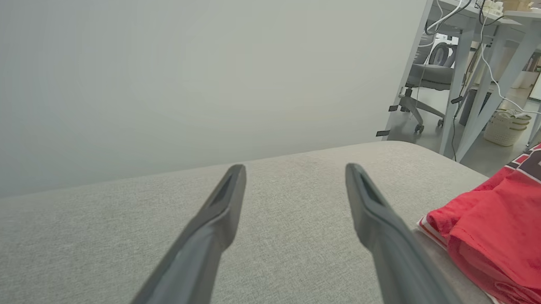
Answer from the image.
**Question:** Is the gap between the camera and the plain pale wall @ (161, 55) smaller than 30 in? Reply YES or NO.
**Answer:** YES

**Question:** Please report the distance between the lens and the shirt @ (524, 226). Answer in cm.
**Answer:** approx. 25.4 cm

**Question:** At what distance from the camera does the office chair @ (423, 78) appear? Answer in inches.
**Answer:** approx. 56.9 in

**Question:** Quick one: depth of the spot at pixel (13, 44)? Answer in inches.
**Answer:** approx. 16.1 in

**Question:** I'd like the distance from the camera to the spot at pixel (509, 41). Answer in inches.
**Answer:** approx. 39.2 in

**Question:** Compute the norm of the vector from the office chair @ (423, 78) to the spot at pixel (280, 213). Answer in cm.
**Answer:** approx. 153.5 cm

